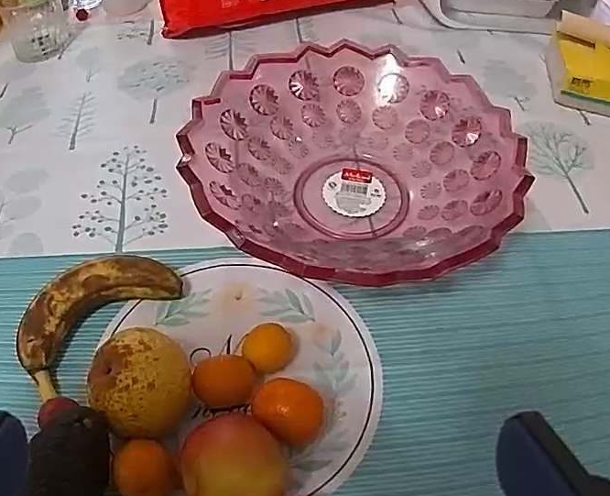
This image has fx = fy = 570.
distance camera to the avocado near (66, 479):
27.5 cm
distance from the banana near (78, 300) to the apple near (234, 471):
18.4 cm
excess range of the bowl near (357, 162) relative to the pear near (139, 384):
19.2 cm
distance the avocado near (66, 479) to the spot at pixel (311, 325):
20.2 cm
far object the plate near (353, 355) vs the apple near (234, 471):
the plate
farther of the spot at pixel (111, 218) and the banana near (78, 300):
the spot at pixel (111, 218)
